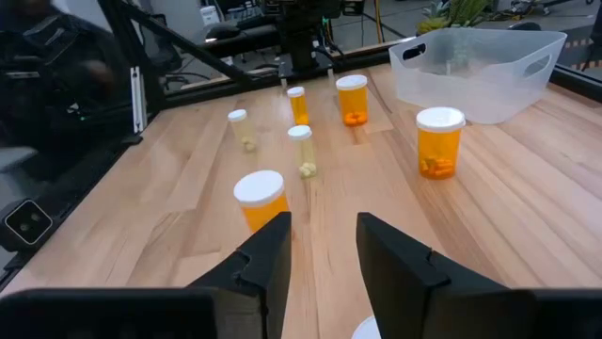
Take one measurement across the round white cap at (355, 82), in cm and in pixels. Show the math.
True span ≈ 4.5 cm
Edge pixels: (336, 82), (367, 82)
Span in the image = 367 − 336 = 31 px
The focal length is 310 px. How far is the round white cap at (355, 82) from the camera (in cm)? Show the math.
Distance = focal length × true span / span in the image = 310 × 4.5 / 31 = 45.0 cm
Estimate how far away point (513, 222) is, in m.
0.263
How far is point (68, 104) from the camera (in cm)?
71.5
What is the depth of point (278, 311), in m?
0.078
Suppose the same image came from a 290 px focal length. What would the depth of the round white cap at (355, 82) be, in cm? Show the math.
Distance = focal length × true span / span in the image = 290 × 4.5 / 31 = 42.1 cm
